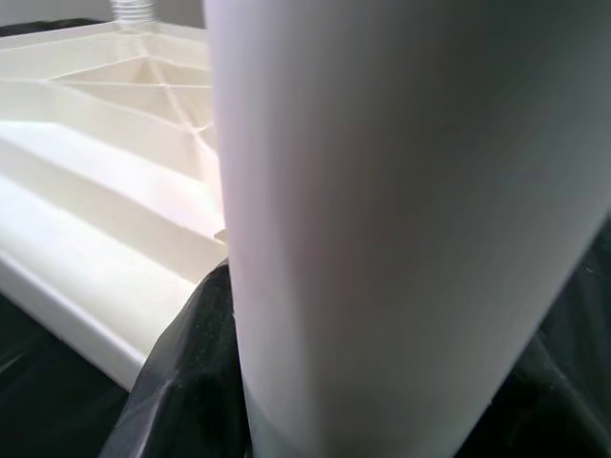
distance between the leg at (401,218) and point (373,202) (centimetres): 0.4
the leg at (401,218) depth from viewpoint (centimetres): 4.8
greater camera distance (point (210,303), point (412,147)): point (210,303)
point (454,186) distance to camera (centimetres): 4.6
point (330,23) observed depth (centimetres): 4.1
